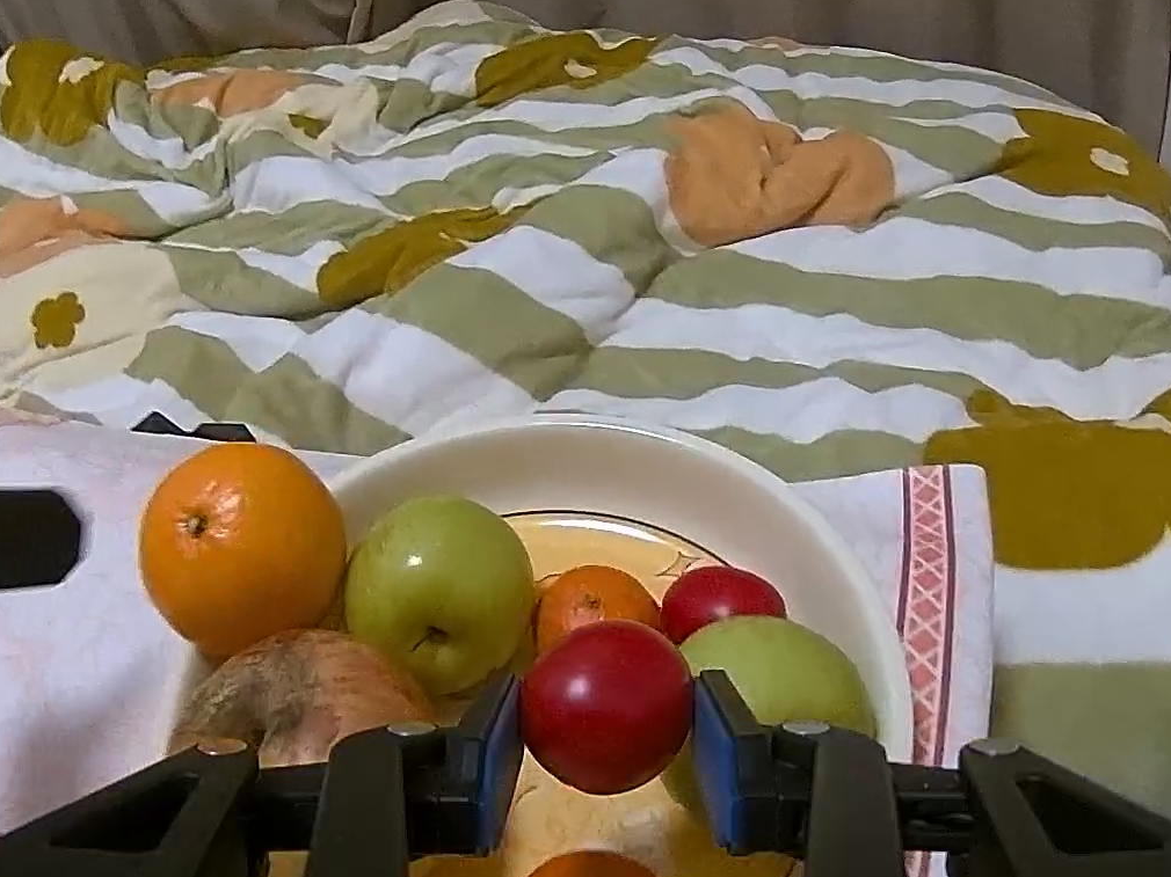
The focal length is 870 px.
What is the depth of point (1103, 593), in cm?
35.0
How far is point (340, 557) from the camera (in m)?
0.22
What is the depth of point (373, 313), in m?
0.64
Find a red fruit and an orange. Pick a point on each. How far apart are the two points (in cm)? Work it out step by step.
Red fruit: pixel (604, 706), depth ≈ 12.9 cm
Orange: pixel (238, 533), depth ≈ 20.3 cm
Offset across the image ≈ 9.4 cm
Depth offset = 20.3 − 12.9 = 7.4 cm
Total distance = √(offset across the image² + depth offset²) = √(9.4² + 7.4²) = 12.0 cm
